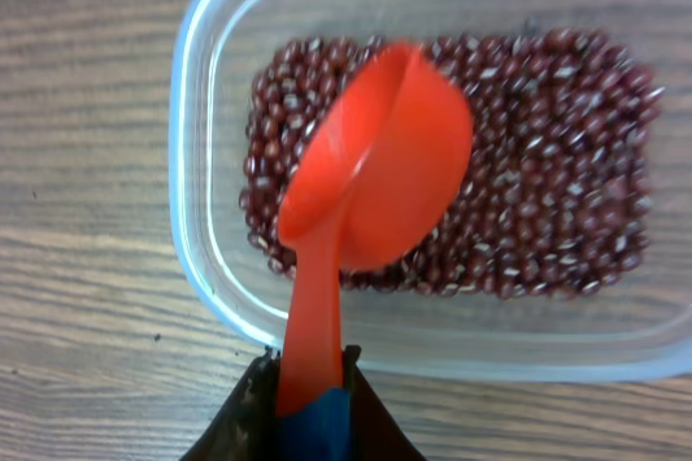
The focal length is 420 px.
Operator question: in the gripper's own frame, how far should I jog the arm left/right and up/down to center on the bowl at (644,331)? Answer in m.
Right 0.139 meters, then down 0.043 meters.
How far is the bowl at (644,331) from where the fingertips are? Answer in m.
~0.162 meters.
